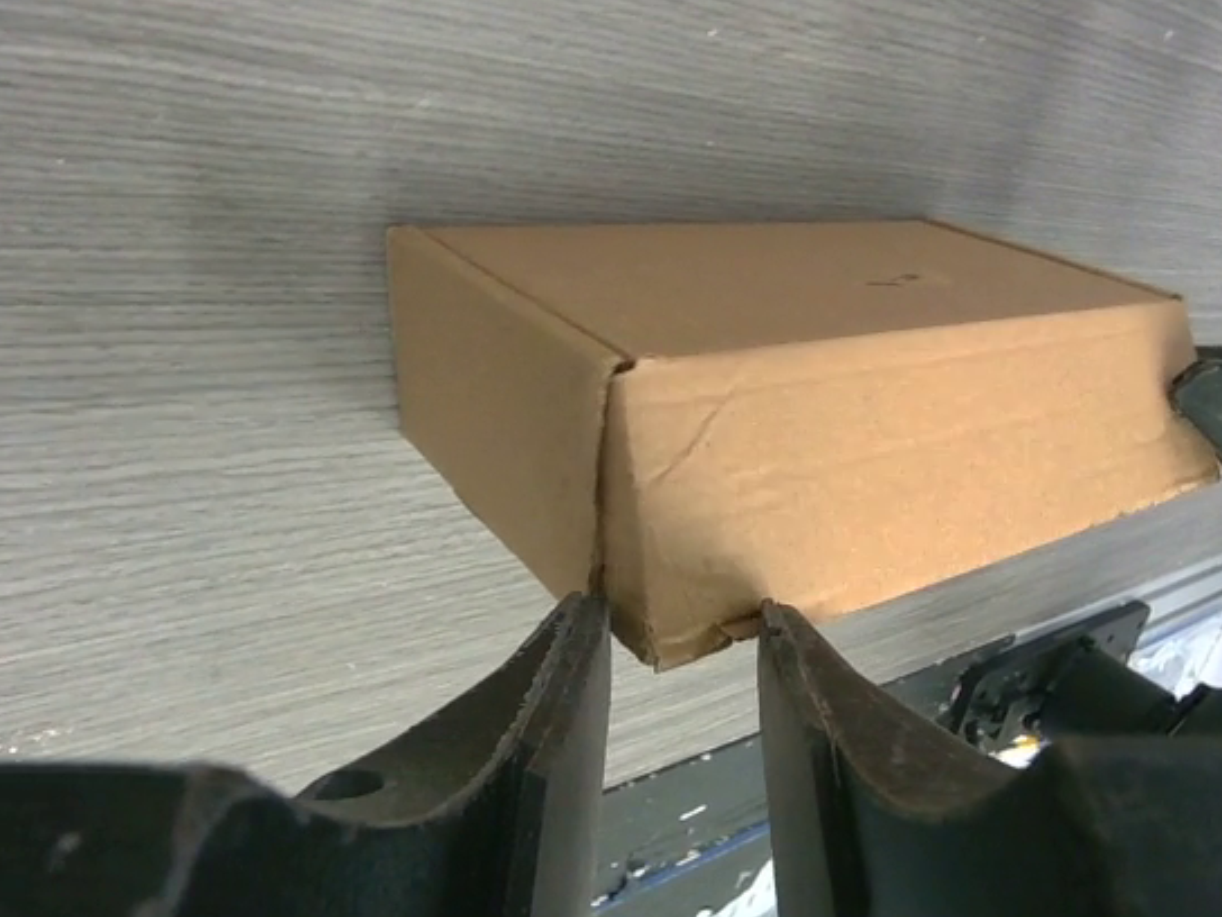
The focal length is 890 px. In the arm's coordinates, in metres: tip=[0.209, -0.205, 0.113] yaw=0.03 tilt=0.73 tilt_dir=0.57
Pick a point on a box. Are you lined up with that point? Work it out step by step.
Box: pixel (706, 421)
Spot straight below the gripper: (681, 614)
Offset right in the picture ≈ 0.008 m
Offset up in the picture ≈ 0.032 m
Picture right, in the arm's axes = (cos(yaw), sin(yaw)) = (cos(0.03), sin(0.03)) = (1.000, 0.030)
Picture up, in the arm's axes = (-sin(yaw), cos(yaw)) = (-0.030, 1.000)
Move = offset right × picture right + offset up × picture up = 0.008 × (1.000, 0.030) + 0.032 × (-0.030, 1.000) = (0.007, 0.032) m
Target = tip + move = (0.209, -0.205) + (0.007, 0.032) = (0.216, -0.173) m
Length of the move = √(0.007² + 0.032²) = 0.033 m
Lined up (within 0.02 m)? 0.033 ≥ 0.02, so no
